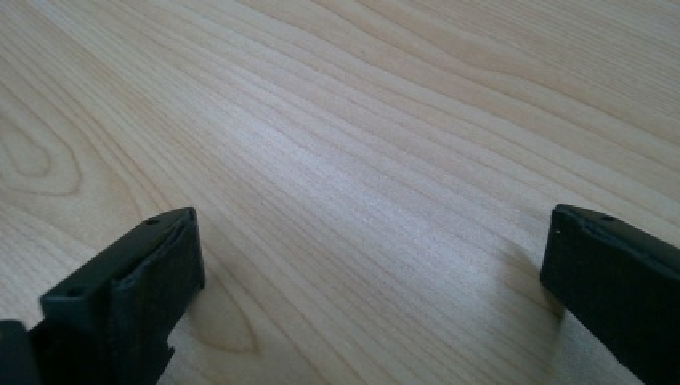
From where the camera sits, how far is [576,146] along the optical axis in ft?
0.38

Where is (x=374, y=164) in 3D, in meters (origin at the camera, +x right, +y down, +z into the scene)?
(0.011, -0.009, 0.112)

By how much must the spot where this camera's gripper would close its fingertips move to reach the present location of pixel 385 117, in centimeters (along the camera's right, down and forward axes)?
(0.7, -3.2, 0.8)

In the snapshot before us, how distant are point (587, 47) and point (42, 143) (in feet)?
0.67

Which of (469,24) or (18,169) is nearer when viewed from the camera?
(18,169)

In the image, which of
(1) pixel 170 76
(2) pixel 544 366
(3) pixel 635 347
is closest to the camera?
(3) pixel 635 347

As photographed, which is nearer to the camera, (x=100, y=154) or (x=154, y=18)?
(x=100, y=154)

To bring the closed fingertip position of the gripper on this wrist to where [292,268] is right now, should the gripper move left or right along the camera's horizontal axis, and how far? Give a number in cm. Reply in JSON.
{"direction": "left", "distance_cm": 2.2}

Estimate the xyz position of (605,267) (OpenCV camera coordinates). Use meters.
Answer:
(0.051, 0.014, 0.066)

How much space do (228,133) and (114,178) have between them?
3.8 centimetres

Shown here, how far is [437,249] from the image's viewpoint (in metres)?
0.10

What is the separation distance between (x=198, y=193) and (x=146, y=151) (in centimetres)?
2.5

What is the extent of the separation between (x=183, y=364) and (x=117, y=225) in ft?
0.15

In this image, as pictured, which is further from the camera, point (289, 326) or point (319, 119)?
point (319, 119)

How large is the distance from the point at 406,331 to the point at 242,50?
11.6 cm

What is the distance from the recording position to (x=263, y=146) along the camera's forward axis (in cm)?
11.5

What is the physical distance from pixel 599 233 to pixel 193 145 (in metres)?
0.11

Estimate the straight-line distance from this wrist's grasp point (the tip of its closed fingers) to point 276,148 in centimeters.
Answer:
3.6

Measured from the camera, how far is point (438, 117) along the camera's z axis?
4.75 inches

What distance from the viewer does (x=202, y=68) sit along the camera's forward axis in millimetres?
132

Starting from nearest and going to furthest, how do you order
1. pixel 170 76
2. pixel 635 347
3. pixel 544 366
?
pixel 635 347, pixel 544 366, pixel 170 76

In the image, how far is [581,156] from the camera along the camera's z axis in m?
0.11

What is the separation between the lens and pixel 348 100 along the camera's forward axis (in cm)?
12.4

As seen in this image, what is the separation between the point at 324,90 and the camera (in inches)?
4.98

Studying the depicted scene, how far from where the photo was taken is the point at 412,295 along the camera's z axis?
0.305ft

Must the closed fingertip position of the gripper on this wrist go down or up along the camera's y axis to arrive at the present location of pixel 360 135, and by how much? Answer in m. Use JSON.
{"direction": "up", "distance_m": 0.026}

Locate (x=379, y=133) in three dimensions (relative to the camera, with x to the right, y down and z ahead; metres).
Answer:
(0.013, -0.020, 0.118)
